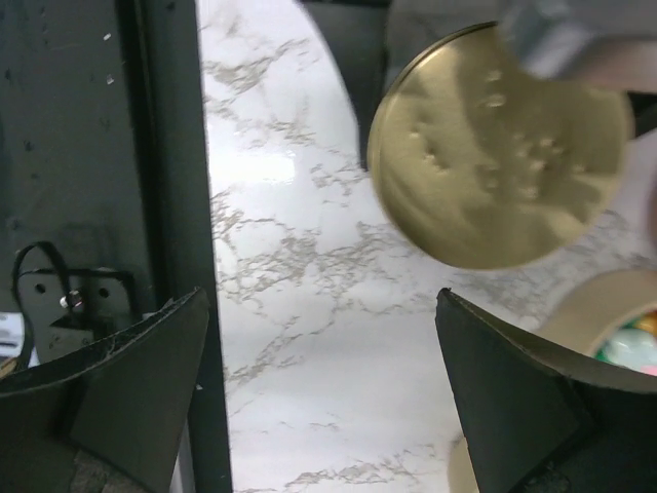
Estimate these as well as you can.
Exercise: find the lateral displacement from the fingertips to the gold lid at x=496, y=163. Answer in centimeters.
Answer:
5.9 centimeters right
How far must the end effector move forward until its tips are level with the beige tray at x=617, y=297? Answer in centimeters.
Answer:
2.1 centimeters
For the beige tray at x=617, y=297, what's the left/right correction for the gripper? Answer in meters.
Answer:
0.137 meters right
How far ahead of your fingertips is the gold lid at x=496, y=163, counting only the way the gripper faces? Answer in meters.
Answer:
0.026 meters
